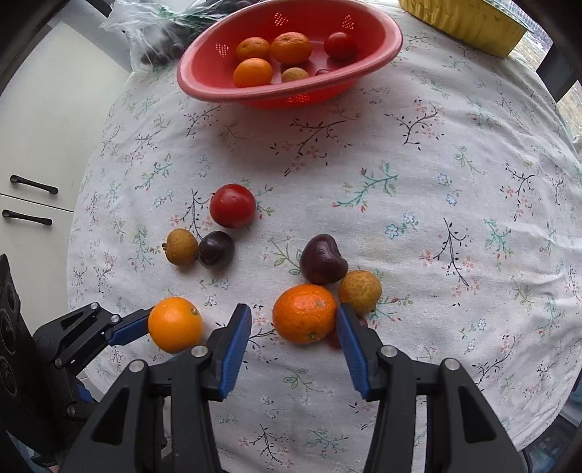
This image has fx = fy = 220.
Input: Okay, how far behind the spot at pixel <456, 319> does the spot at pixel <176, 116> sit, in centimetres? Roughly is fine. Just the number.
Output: 7
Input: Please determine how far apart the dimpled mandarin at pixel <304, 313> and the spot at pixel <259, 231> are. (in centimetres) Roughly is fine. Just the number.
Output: 7
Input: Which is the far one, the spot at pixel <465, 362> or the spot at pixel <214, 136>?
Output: spot at pixel <214, 136>
